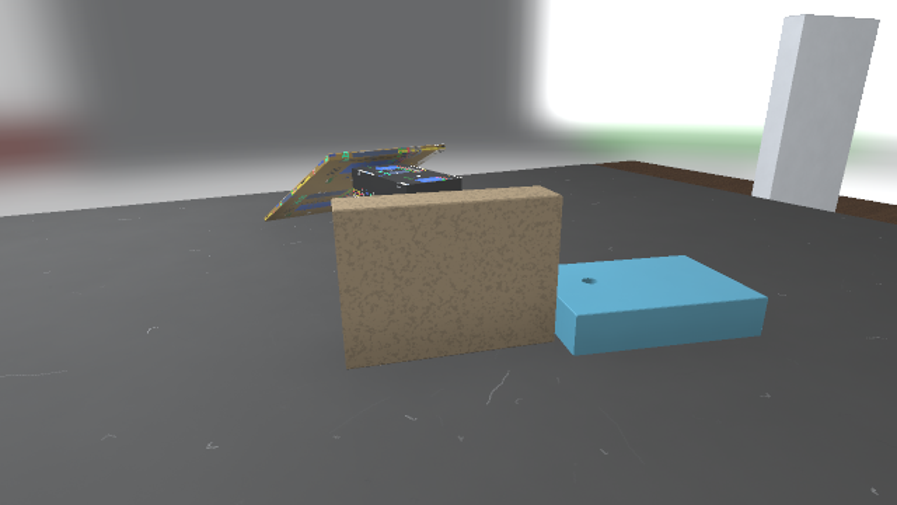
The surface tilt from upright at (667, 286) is 90°.
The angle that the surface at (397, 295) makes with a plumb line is 0°.
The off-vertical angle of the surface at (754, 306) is 1°.
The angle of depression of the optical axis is 18°.
